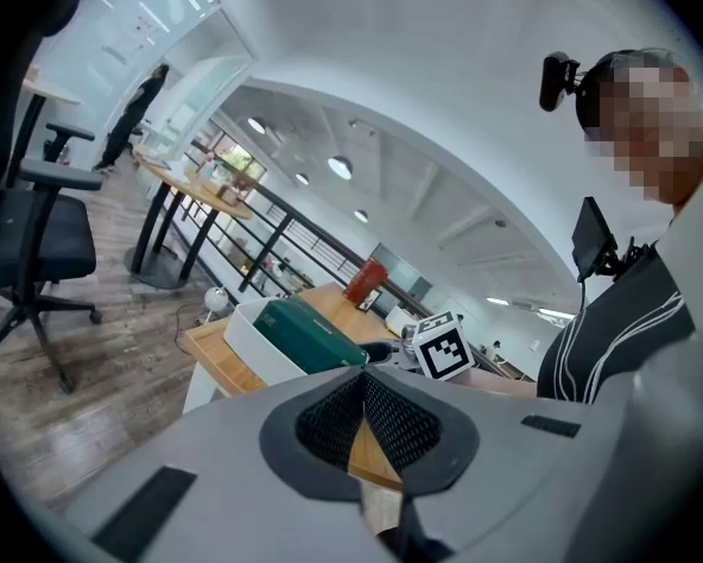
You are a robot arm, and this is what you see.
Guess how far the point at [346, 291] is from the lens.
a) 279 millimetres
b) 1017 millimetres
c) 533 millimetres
b

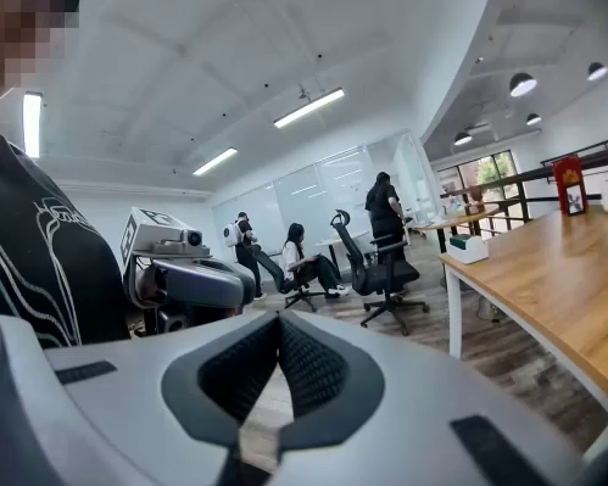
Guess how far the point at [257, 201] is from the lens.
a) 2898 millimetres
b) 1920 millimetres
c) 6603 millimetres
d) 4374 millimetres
d

